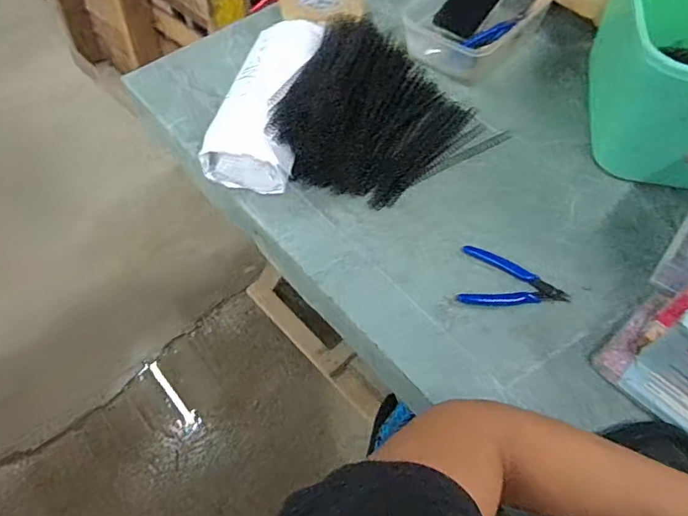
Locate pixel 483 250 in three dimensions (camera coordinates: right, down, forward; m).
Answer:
(0.168, -0.009, 0.578)

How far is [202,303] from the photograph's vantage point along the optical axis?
1775 mm

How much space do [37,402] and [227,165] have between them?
1.71 m

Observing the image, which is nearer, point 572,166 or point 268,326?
point 572,166

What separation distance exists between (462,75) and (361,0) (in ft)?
0.71

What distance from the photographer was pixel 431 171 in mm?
644

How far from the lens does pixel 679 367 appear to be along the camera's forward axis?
45.5 centimetres

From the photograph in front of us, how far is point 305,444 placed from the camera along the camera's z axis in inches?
52.45

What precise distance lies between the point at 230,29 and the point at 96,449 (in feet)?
3.63

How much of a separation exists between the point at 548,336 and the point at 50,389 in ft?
6.14

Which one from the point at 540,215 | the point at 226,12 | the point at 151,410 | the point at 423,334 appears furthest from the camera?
the point at 151,410

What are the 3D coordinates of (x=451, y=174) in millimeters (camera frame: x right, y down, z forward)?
(144, -111, 644)

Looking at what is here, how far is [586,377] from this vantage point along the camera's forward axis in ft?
1.63

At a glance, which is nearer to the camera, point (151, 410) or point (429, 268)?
point (429, 268)

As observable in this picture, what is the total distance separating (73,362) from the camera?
180.9 cm

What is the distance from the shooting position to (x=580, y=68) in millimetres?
724

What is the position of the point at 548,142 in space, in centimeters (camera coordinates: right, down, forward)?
(28.8, -16.1, 66.5)

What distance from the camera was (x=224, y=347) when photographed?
1492 mm

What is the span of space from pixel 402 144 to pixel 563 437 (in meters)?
0.42

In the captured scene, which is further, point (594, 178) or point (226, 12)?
point (226, 12)

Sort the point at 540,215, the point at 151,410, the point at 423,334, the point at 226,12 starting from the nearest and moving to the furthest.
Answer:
the point at 423,334
the point at 540,215
the point at 226,12
the point at 151,410

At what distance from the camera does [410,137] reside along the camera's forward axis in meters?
0.65

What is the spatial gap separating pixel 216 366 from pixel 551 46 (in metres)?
1.19
